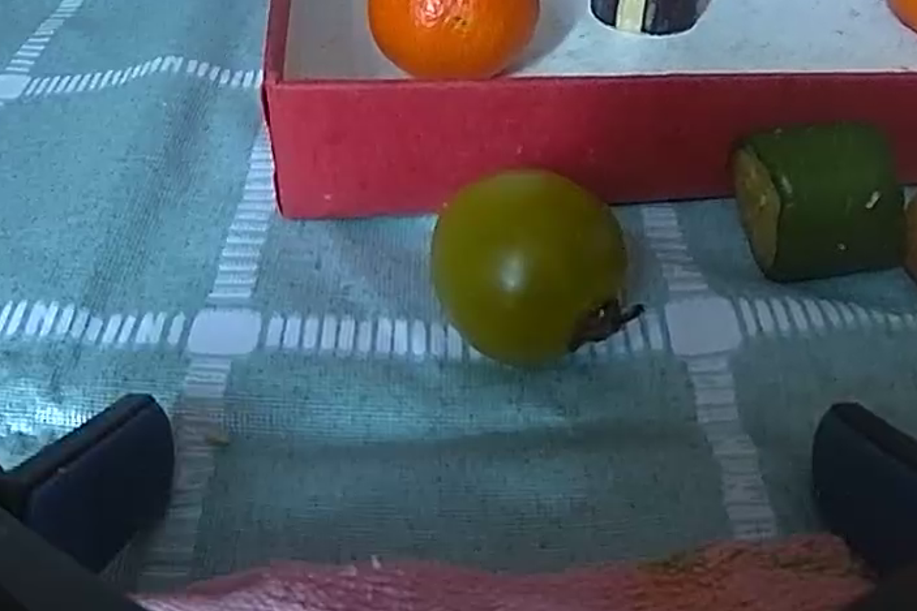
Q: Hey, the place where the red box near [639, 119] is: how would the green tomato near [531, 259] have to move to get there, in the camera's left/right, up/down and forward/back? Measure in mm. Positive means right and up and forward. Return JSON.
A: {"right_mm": 24, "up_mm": 25, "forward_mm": 40}
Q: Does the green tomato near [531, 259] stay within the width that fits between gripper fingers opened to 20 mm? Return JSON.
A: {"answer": false}
